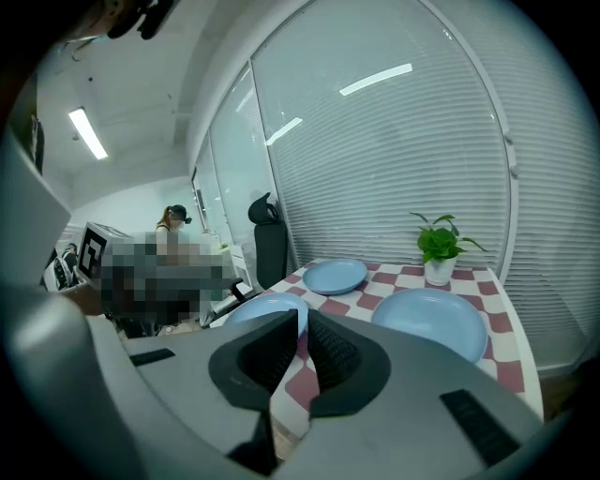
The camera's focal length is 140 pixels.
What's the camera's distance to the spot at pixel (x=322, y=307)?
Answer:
39.2 cm
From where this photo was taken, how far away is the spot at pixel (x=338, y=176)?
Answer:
60.3 cm
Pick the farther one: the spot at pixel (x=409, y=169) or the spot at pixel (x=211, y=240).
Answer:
The spot at pixel (x=211, y=240)
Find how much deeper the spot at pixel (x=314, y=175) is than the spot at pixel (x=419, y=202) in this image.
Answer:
26.8 cm
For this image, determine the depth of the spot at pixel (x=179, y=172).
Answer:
256.6 cm
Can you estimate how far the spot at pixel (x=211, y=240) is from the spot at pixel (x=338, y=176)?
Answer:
199.3 cm
